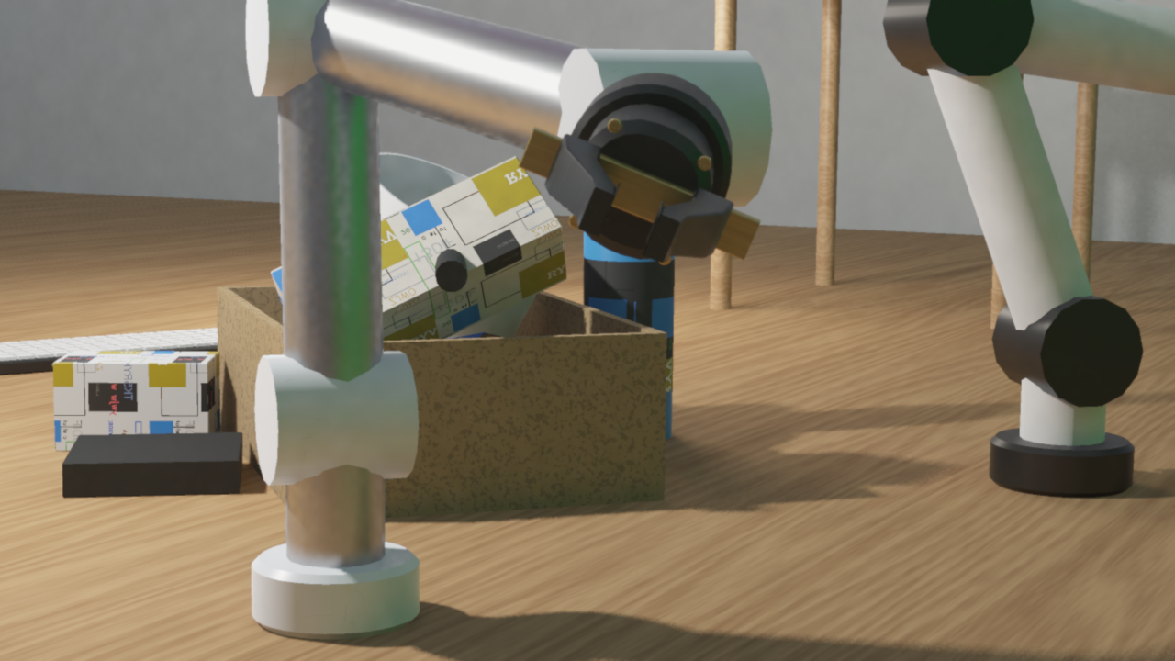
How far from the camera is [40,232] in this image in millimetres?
3748

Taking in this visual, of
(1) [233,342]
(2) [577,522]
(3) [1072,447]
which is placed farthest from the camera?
(1) [233,342]

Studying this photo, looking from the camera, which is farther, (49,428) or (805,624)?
(49,428)

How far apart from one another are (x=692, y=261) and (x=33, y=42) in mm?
2489

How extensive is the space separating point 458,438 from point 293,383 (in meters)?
0.318

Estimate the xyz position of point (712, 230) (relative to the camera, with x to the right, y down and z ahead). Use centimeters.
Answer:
(4.2, -3.4, 66.3)

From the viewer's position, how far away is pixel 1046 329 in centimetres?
140.0

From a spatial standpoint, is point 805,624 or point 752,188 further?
point 805,624

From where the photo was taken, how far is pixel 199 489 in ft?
4.563

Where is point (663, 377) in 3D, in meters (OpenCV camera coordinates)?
(0.053, 0.033, 1.379)

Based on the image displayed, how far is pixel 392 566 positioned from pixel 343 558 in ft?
0.086

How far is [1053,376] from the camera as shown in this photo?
140.5 cm

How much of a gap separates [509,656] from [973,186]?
0.585 meters

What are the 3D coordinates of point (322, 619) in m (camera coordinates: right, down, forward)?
(-0.139, 0.152, 1.030)

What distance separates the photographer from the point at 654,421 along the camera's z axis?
138.1 centimetres

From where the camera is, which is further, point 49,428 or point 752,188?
point 49,428

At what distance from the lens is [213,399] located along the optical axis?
1.581 m

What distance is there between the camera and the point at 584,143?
0.677 meters

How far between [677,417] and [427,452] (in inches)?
17.81

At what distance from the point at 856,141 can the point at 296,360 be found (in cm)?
311.8

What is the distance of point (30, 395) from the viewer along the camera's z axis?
1824 mm

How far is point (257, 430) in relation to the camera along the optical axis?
107.7 centimetres

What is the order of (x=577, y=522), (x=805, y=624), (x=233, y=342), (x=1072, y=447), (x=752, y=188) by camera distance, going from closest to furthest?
(x=752, y=188)
(x=805, y=624)
(x=577, y=522)
(x=1072, y=447)
(x=233, y=342)
